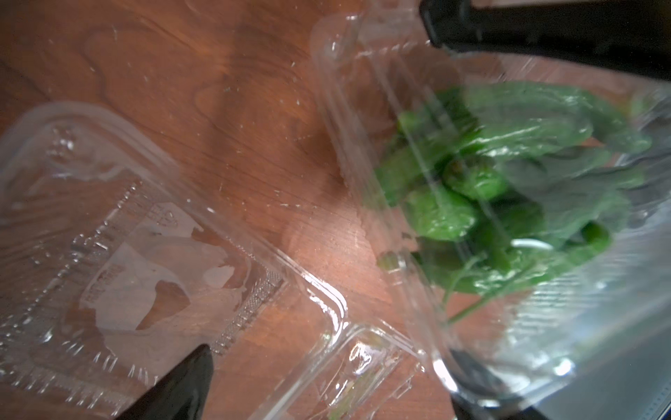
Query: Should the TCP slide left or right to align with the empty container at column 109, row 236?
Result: left
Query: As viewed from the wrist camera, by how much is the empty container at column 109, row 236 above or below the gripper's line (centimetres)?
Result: up 2.1
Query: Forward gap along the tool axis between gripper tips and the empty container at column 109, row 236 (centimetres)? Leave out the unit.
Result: 4.6
